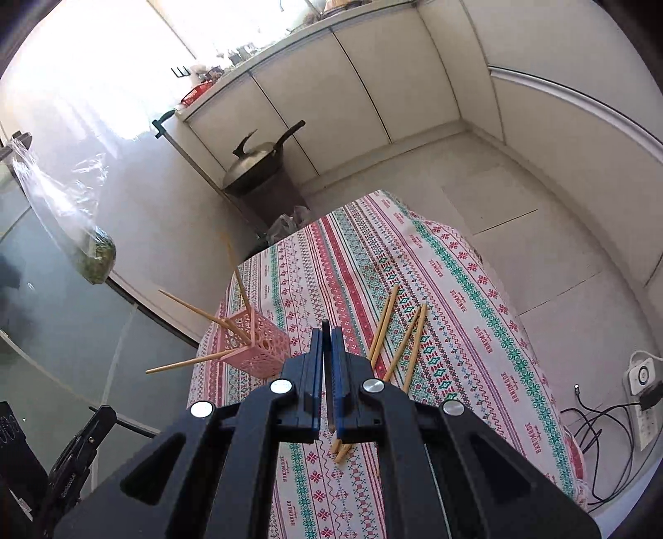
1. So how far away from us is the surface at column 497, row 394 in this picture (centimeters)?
21.9 cm
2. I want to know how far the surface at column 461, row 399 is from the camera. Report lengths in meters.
0.240 m
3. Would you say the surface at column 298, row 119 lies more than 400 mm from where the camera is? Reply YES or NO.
YES
